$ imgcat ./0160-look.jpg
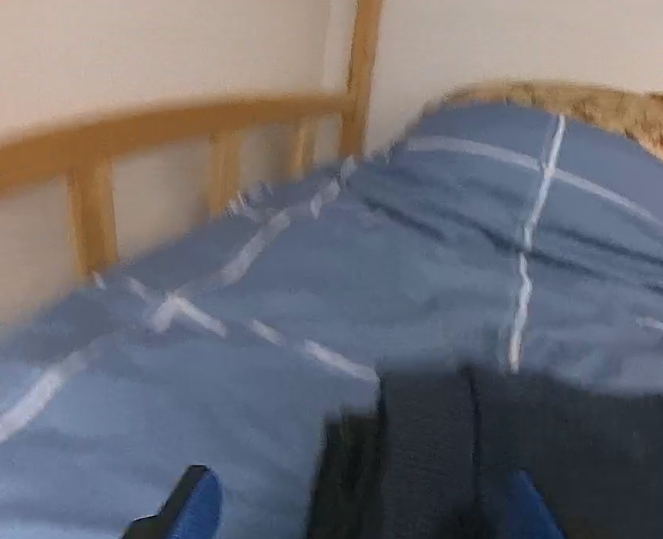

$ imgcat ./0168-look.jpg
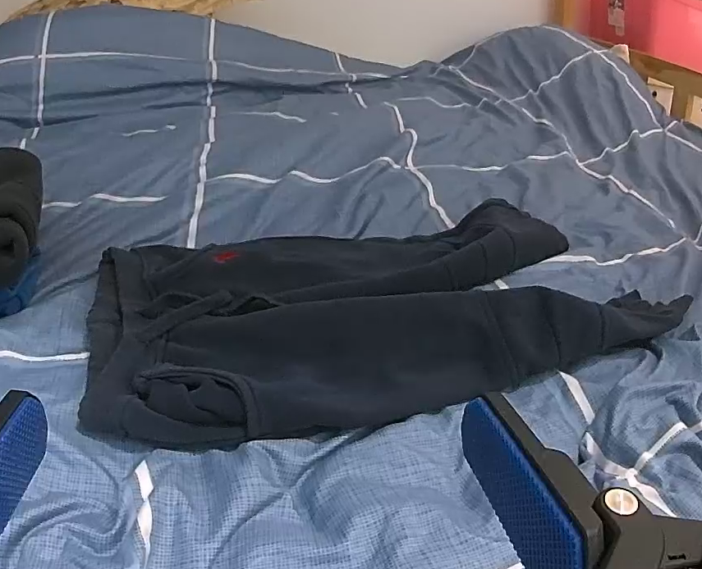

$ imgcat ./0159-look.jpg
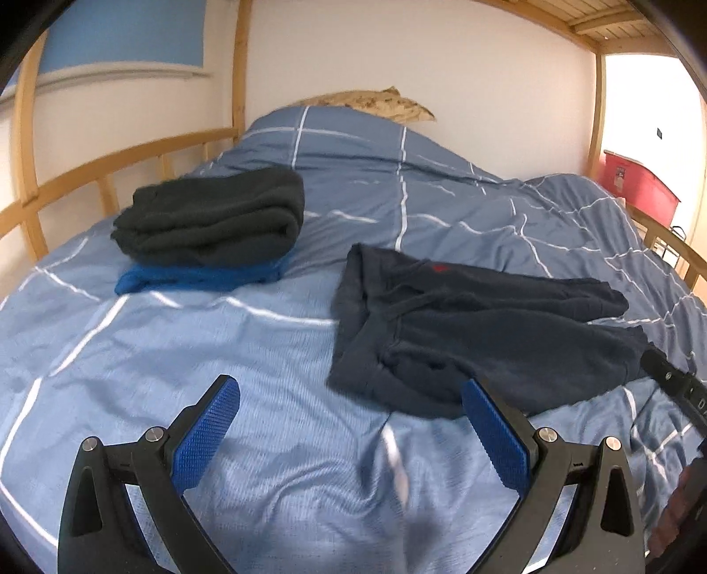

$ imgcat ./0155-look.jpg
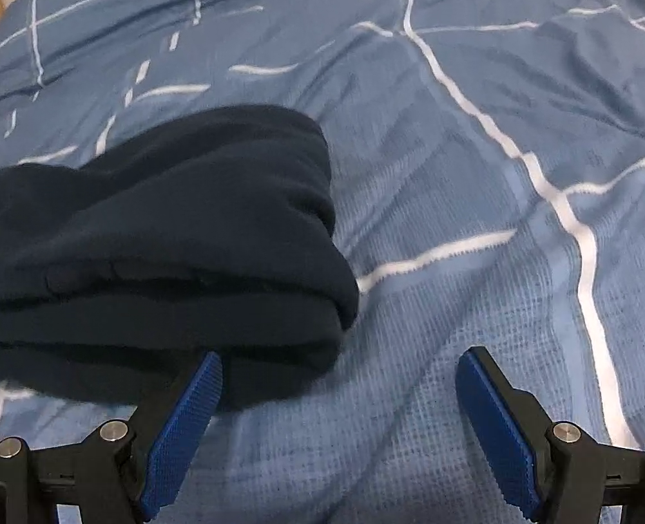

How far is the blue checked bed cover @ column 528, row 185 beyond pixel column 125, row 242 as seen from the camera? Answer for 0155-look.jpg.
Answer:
6.5 centimeters.
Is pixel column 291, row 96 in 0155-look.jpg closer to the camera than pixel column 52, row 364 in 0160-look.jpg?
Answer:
Yes.
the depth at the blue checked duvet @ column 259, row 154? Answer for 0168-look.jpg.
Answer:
67.1 centimeters.
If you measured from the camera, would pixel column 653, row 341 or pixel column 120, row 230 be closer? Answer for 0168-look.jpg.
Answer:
Pixel column 653, row 341.
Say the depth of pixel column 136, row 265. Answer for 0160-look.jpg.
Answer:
54.6 centimeters.
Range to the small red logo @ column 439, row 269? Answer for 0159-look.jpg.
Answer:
34.0 centimeters.
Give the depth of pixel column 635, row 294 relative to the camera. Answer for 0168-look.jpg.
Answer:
45.1 centimeters.
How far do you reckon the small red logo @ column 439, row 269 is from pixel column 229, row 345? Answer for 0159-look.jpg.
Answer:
26.5 centimeters.
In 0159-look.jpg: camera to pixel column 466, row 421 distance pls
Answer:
17.8 centimeters.
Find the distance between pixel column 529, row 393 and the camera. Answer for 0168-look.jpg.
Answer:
35.9 centimeters.
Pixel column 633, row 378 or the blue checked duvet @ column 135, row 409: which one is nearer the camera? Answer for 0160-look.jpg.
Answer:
The blue checked duvet @ column 135, row 409.
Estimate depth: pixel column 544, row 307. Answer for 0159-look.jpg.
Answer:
28.0 centimeters.
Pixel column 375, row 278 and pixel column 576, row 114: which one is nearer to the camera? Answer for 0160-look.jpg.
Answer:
Pixel column 375, row 278.
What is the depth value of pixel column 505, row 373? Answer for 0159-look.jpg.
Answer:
21.0 centimeters.
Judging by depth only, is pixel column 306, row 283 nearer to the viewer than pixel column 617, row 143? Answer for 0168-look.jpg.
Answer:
Yes.
